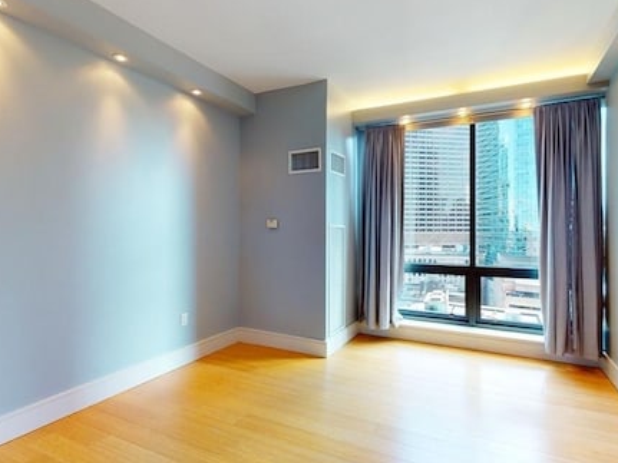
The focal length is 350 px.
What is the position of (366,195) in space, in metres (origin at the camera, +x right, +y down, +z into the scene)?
(0.69, -0.42, 4.09)

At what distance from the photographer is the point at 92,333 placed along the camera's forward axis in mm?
2666

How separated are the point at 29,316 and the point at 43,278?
0.76ft

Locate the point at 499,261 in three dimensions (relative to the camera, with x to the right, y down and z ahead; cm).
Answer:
(201, 31, 357)

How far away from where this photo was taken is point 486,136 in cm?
363

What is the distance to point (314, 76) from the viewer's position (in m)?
3.40

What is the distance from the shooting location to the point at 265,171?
12.6ft

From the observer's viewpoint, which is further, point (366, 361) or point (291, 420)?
point (366, 361)

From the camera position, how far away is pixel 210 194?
144 inches

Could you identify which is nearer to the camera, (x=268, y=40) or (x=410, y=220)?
(x=268, y=40)

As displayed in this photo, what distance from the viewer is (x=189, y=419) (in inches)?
94.3

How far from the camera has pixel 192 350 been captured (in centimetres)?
345

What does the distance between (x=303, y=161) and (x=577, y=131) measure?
256cm

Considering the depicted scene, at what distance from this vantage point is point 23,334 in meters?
2.29

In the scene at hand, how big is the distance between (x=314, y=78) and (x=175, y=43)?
4.08 ft

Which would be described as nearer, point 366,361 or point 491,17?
point 491,17

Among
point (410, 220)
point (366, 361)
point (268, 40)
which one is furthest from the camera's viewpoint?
point (410, 220)

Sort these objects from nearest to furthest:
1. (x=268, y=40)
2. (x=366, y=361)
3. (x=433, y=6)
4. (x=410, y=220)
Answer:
(x=433, y=6) → (x=268, y=40) → (x=366, y=361) → (x=410, y=220)

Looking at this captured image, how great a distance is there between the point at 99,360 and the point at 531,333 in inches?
151

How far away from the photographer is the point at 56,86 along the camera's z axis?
2454 millimetres

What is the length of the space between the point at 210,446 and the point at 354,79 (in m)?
3.17

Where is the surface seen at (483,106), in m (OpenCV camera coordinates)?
(1.75, -1.24, 3.39)

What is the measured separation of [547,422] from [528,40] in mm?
2720
